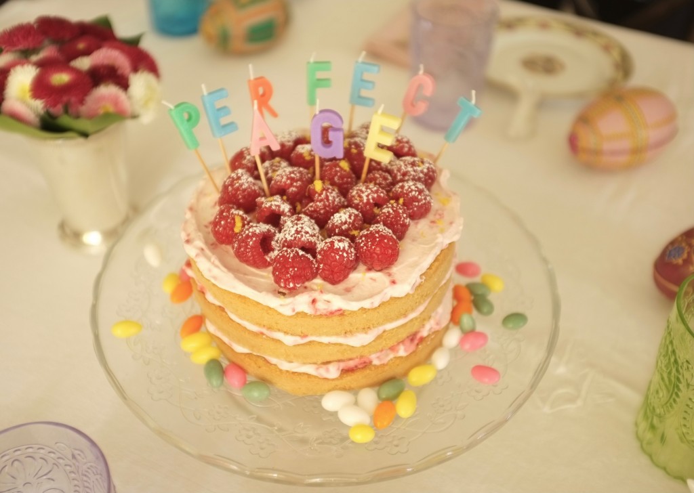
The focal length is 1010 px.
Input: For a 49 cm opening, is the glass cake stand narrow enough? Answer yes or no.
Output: yes
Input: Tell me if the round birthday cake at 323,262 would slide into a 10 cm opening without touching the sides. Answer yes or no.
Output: no
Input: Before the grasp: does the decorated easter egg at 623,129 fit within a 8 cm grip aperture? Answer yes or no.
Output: yes
